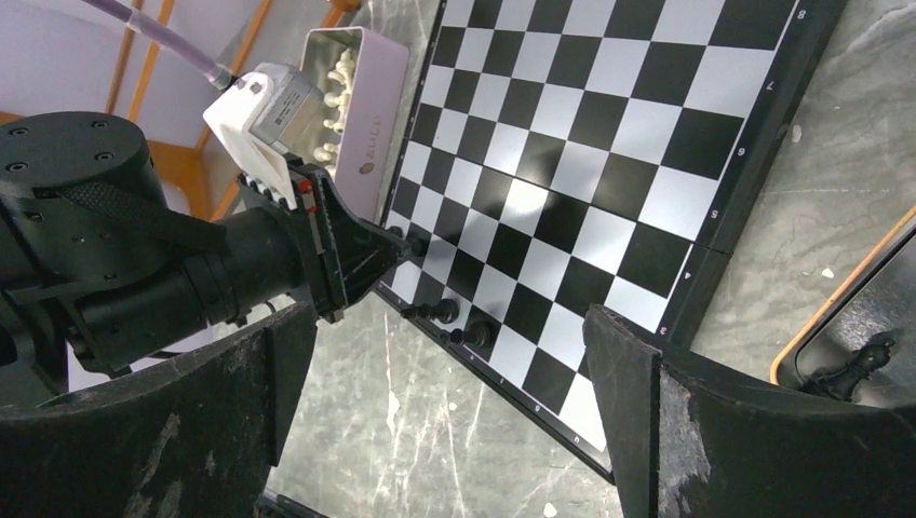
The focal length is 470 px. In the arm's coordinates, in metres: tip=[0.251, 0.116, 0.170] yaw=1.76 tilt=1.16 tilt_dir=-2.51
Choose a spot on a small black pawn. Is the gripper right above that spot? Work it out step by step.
Small black pawn: pixel (443, 312)
Spot straight below the gripper: (647, 311)
Offset right in the picture: about -0.152 m
Offset up in the picture: about -0.002 m
Picture right, in the arm's axes = (cos(yaw), sin(yaw)) = (cos(1.76), sin(1.76)) = (-0.188, 0.982)
Picture up, in the arm's axes = (-sin(yaw), cos(yaw)) = (-0.982, -0.188)
Move = offset right * picture right + offset up * picture up = -0.152 * (-0.188, 0.982) + (-0.002) * (-0.982, -0.188) = (0.031, -0.149) m
Target = tip + move = (0.251, 0.116) + (0.031, -0.149) = (0.282, -0.033) m
Length of the move = sqrt(0.031^2 + (-0.149)^2) = 0.152 m
Lined up (within 0.02 m)? 0.152 >= 0.02, so no
